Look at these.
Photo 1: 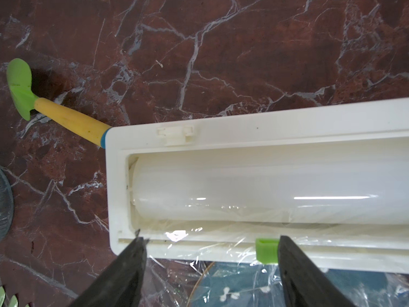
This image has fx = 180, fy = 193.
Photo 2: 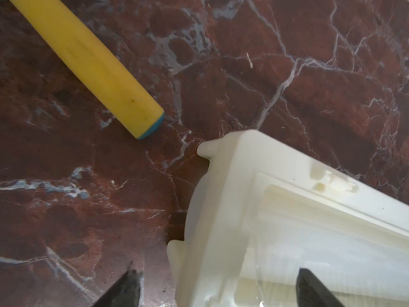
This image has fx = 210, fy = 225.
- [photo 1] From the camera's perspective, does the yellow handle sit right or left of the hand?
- Left.
